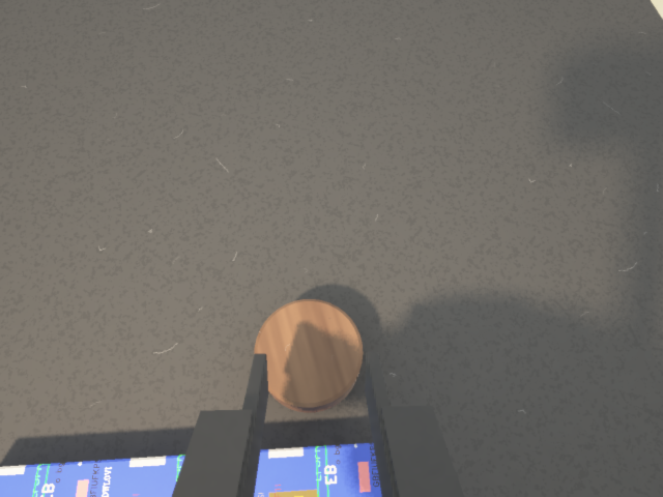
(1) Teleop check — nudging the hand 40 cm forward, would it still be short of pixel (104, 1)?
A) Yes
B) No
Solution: B
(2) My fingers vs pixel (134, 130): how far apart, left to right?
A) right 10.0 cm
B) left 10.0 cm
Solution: B
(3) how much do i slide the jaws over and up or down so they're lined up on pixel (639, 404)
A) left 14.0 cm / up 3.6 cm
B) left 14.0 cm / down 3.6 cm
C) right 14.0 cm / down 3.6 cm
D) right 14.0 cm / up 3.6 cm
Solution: C
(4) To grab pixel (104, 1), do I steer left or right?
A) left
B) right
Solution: A
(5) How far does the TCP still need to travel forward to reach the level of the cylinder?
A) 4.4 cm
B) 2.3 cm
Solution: B
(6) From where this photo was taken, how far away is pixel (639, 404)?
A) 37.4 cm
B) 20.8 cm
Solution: B
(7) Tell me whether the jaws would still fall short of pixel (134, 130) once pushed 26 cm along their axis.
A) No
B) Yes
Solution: A
